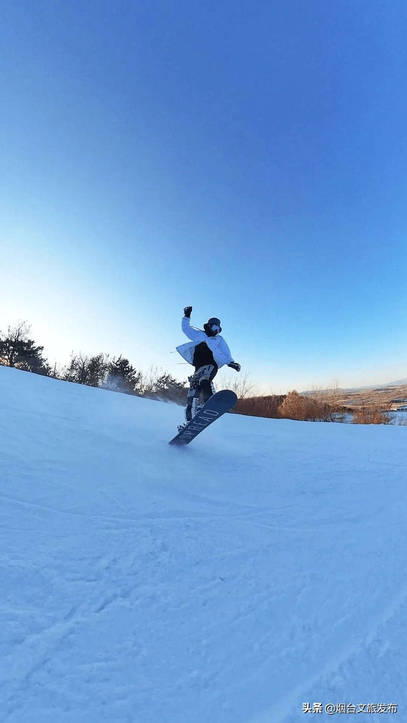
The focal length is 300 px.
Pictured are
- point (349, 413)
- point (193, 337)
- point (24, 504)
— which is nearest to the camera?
point (24, 504)

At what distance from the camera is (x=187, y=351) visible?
188 inches

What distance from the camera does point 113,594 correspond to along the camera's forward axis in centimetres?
145

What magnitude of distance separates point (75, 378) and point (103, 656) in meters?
37.2

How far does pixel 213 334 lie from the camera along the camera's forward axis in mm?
4684

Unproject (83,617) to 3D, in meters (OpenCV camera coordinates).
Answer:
(-0.51, 1.10, 1.30)

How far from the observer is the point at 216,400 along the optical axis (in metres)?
3.63

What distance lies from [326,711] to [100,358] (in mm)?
36451

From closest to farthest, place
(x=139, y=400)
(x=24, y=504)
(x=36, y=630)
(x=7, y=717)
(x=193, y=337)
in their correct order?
1. (x=7, y=717)
2. (x=36, y=630)
3. (x=24, y=504)
4. (x=193, y=337)
5. (x=139, y=400)

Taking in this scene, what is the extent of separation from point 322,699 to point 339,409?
26.7m

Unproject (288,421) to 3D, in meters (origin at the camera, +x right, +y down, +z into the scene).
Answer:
(2.15, 1.52, 7.67)

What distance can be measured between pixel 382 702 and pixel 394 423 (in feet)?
76.3

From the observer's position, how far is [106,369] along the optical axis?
34406mm

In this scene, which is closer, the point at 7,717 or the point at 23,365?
the point at 7,717

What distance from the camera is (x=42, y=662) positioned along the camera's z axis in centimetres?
110

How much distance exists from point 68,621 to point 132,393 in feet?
105

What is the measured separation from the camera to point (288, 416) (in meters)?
26.0

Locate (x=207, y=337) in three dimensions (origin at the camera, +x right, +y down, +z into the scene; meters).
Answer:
(0.07, -0.36, 4.63)

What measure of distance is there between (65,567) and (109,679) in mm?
583

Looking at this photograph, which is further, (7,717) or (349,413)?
(349,413)

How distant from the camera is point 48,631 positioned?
1.20m

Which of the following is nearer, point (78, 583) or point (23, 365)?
point (78, 583)

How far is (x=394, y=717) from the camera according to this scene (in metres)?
1.09
